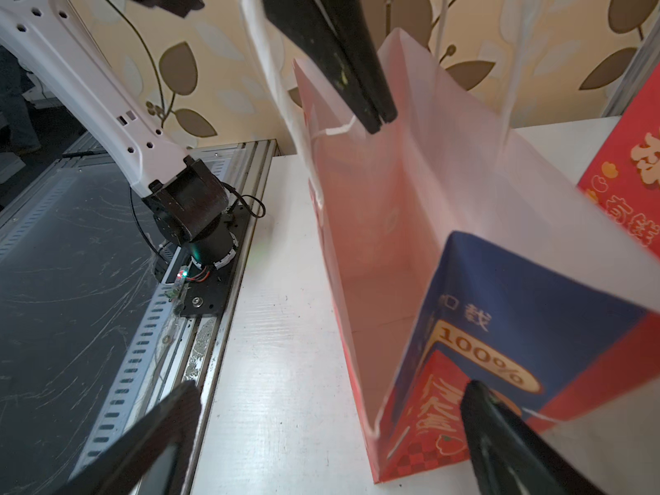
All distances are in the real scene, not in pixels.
measured distance pixel (x=572, y=454) to pixel (x=145, y=463) ... 34.1 cm
measured distance pixel (x=286, y=404) to pixel (x=289, y=401) ... 0.4 cm
measured distance pixel (x=295, y=337) to pixel (x=515, y=57) ... 60.6 cm
deeper of pixel (x=515, y=57) and pixel (x=286, y=404) ... Pixel (x=515, y=57)
pixel (x=572, y=454) depth value ... 25.0 cm
pixel (x=289, y=401) observed depth ... 30.5 cm
estimated depth of pixel (x=22, y=353) ... 38.5 cm
